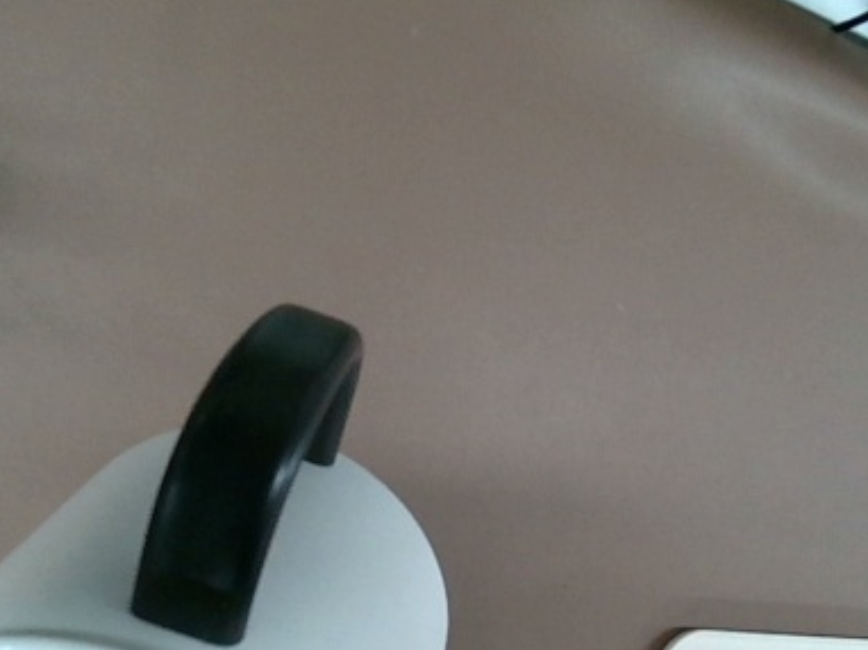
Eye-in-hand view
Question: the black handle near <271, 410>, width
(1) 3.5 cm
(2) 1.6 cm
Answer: 2

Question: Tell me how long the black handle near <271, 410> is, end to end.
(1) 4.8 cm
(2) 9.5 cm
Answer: 1

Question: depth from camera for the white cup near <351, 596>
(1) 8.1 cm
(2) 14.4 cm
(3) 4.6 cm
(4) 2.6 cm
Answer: 2

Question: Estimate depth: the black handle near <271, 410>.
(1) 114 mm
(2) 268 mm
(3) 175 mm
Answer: 1

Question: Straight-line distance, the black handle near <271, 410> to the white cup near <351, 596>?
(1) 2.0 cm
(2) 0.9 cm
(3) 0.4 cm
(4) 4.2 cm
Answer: 4

